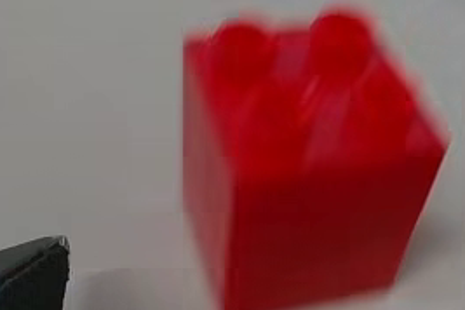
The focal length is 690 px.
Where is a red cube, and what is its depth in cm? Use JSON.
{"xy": [309, 162], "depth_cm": 8.8}
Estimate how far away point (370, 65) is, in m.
0.10
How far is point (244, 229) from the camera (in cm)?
9.4
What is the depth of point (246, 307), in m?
0.11
